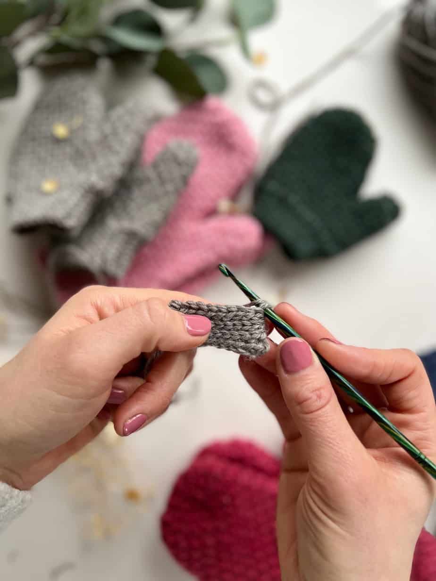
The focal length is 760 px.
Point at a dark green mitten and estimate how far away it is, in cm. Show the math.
Location: (322, 187)
Edges: (300, 258), (346, 110)
Apparent span = √((346 − 300)² + (258 − 110)²) = 155 px
Physical span ≈ 11.5 cm
Distance = focal length × physical span / apparent span = 760 × 11.5 / 155 = 56.4 cm
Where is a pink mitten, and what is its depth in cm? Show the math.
Location: (199, 204)
Edges: (182, 289), (220, 101)
Apparent span = √((220 − 182)² + (289 − 101)²) = 192 px
Physical span ≈ 14.1 cm
Distance = focal length × physical span / apparent span = 760 × 14.1 / 192 = 55.8 cm
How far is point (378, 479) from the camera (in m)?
0.366
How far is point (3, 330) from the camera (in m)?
0.530
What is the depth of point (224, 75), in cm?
55.6
